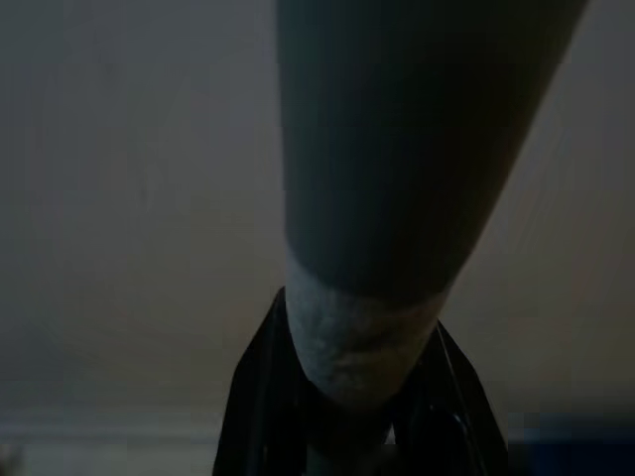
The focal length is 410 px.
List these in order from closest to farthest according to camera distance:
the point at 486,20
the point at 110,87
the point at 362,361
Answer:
the point at 486,20 → the point at 362,361 → the point at 110,87

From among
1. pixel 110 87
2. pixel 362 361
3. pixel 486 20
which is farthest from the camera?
pixel 110 87

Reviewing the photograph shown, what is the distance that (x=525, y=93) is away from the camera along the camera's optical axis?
0.047 metres

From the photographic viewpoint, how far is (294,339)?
0.069 m

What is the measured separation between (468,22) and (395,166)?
1.6cm

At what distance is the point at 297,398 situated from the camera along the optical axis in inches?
2.45

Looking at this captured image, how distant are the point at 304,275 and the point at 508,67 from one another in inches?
1.39

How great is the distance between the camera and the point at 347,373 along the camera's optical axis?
63 millimetres

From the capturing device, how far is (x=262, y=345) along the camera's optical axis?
0.070m

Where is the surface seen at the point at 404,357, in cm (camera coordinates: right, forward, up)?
(1.3, 6.5, -2.0)

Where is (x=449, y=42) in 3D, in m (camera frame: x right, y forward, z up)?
(0.013, 0.040, 0.019)

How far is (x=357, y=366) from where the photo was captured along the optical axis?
62 mm

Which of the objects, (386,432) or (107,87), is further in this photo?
(107,87)

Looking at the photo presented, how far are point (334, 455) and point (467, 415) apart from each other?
0.085 ft

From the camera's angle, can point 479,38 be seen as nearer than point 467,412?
Yes

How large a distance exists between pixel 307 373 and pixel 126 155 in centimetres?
38.1

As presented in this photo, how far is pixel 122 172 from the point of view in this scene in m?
0.398

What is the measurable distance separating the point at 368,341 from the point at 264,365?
19 mm

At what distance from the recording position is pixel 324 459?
7.5 centimetres

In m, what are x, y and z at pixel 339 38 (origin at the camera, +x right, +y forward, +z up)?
(0.002, 0.042, 0.021)

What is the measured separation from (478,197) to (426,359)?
0.033m

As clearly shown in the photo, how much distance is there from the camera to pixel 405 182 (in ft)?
0.151

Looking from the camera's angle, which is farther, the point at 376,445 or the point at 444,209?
the point at 376,445
